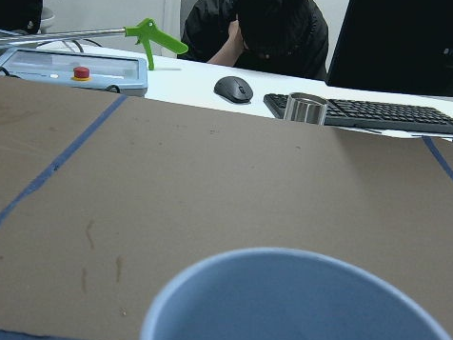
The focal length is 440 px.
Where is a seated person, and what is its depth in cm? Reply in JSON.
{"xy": [262, 21], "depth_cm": 118.5}
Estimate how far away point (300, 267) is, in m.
0.15
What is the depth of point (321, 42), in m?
1.38
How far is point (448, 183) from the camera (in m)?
0.48
